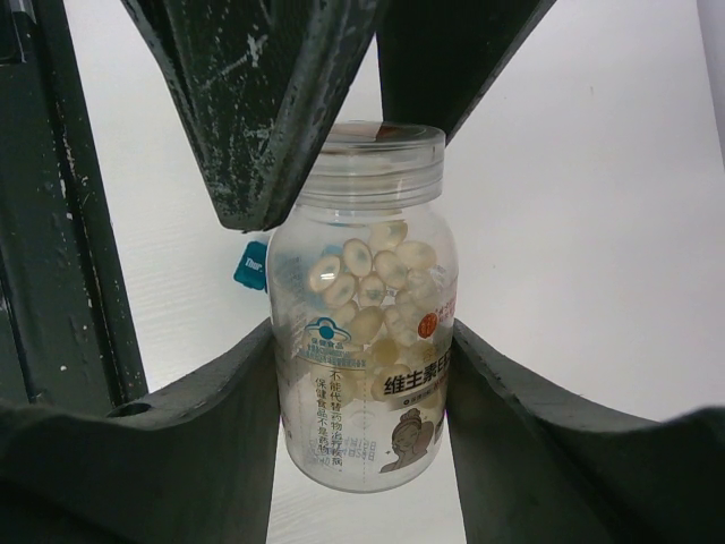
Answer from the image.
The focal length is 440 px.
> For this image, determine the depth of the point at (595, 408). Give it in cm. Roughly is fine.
about 7 centimetres
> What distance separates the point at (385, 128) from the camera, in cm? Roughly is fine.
about 11 centimetres
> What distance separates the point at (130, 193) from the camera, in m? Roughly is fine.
about 0.39 metres
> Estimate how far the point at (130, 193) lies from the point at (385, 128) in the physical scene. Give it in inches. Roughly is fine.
about 14 inches
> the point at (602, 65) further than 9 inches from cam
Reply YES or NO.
YES
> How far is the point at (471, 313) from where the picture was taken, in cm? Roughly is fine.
about 47 centimetres
